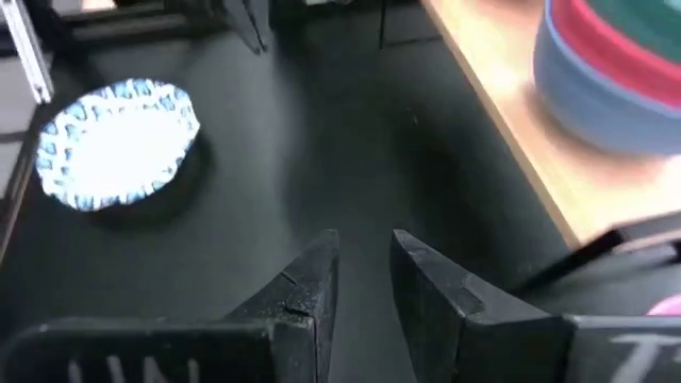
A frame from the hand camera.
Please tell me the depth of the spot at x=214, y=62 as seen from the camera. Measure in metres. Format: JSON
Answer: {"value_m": 0.524}
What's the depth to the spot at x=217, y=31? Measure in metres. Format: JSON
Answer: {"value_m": 0.560}
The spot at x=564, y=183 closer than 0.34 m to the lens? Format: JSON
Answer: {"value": true}
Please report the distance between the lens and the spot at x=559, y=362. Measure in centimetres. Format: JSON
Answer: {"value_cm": 3.8}
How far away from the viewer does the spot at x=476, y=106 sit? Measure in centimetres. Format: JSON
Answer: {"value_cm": 46.2}
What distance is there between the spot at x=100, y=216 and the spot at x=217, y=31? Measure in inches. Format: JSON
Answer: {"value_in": 13.5}
